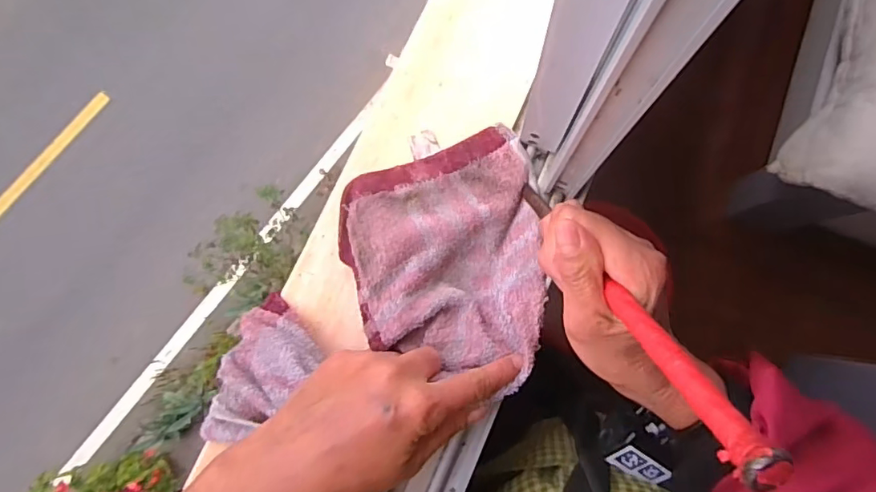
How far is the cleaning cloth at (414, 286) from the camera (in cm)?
37.9
